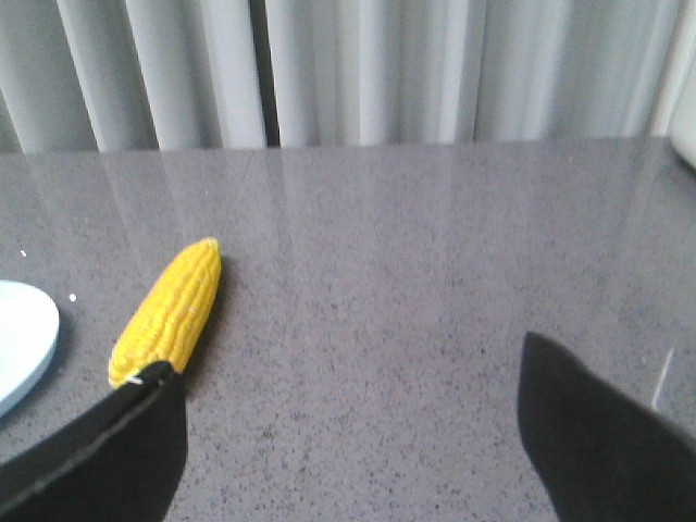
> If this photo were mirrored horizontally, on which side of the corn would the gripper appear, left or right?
left
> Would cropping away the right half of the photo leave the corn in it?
yes
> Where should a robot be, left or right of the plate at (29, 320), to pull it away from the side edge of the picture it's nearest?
right
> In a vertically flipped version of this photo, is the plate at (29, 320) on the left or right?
left
